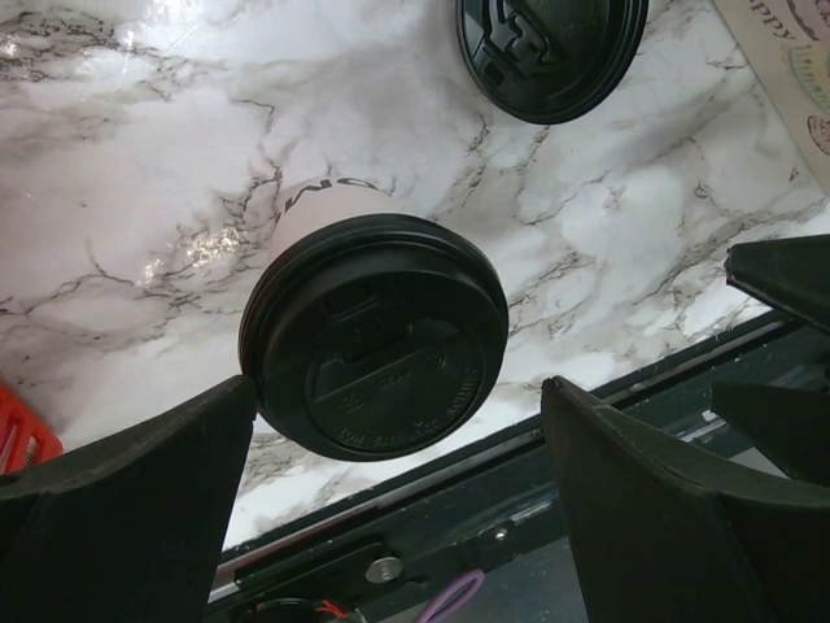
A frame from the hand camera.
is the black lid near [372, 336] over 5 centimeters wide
yes
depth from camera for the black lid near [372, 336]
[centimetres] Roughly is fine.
15
